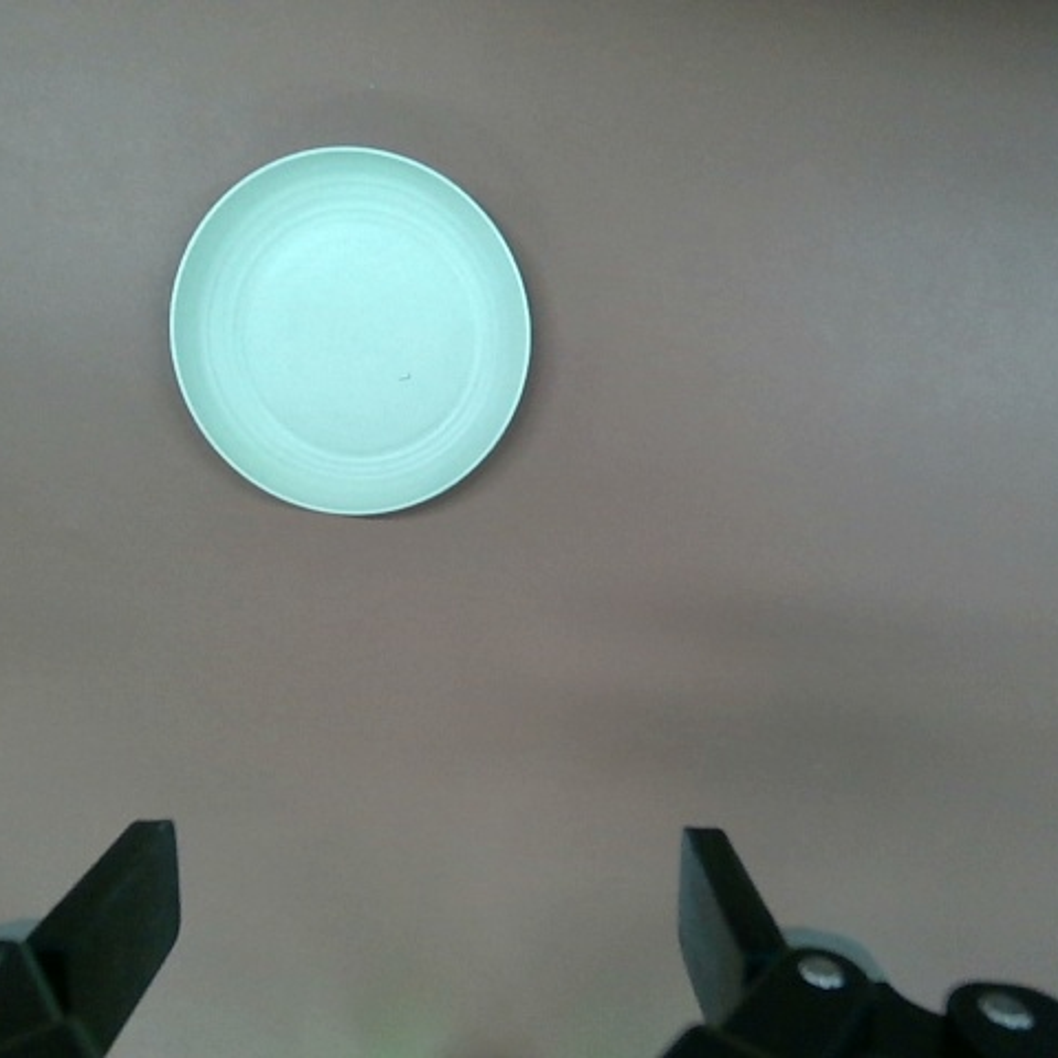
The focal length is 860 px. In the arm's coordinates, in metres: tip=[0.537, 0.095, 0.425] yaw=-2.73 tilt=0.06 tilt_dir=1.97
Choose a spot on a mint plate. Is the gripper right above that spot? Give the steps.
Mint plate: at (353, 331)
Spot straight below the gripper: (471, 513)
Gap right in the picture ≈ -0.074 m
Gap up in the picture ≈ 0.121 m
Picture right, in the arm's axes = (cos(yaw), sin(yaw)) = (cos(-2.73), sin(-2.73)) = (-0.916, -0.400)
Picture up, in the arm's axes = (-sin(yaw), cos(yaw)) = (0.400, -0.916)
Move = gap right × picture right + gap up × picture up = -0.074 × (-0.916, -0.400) + 0.121 × (0.400, -0.916) = (0.116, -0.081) m
Goal = tip + move = (0.537, 0.095) + (0.116, -0.081) = (0.653, 0.014) m
Length of the move = √(0.116² + (-0.081)²) = 0.141 m
Lined up (within 0.02 m)? 0.141 ≥ 0.02, so no
